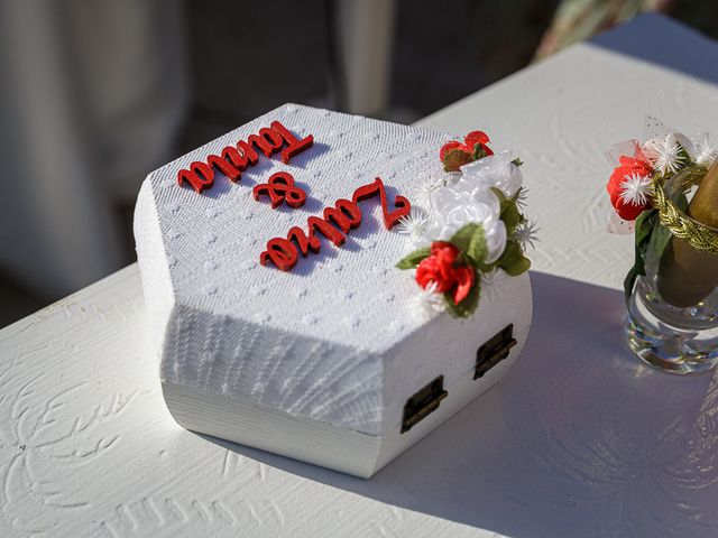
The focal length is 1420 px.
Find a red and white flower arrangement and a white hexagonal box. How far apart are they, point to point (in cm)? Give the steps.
Red and white flower arrangement: pixel (467, 225), depth ≈ 51.2 cm
White hexagonal box: pixel (320, 309), depth ≈ 50.9 cm
Difference across the image ≈ 6.1 cm
Depth difference = 51.2 − 50.9 = 0.3 cm
Total distance = √(difference across the image² + depth difference²) = √(6.1² + 0.3²) = 6.1 cm
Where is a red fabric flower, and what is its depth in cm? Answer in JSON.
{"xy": [618, 188], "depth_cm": 54.8}
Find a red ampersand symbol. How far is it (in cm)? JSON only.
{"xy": [281, 191], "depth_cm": 55.5}
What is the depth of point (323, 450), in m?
0.526
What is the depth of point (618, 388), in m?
0.575
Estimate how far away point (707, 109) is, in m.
0.727
